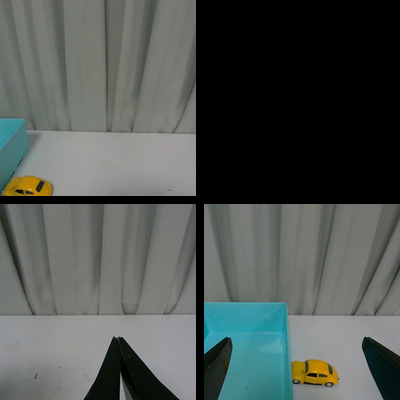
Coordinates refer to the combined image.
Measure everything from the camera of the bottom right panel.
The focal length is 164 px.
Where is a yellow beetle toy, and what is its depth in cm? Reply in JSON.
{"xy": [314, 372], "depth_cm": 33.6}
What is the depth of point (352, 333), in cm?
50.4
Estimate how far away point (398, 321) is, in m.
0.559
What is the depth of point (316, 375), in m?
0.337
